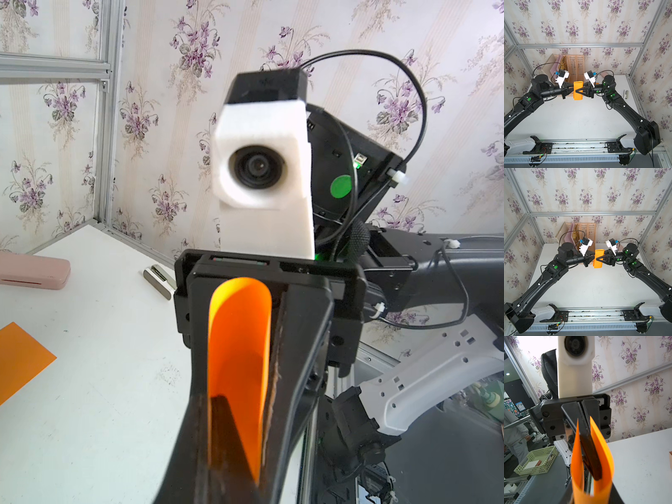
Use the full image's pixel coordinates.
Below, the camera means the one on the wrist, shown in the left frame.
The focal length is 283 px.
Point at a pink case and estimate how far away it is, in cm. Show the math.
Position in the image: (24, 269)
Endpoints: (23, 287), (26, 254)
Size in pixels = sqrt((26 - 23)^2 + (287 - 254)^2) = 33 px
Real size: about 7.1 cm
Depth = focal length * real size / size in pixels = 283 * 7.1 / 33 = 60.9 cm
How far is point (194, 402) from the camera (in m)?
0.09
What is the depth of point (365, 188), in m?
0.19
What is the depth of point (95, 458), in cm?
41.9
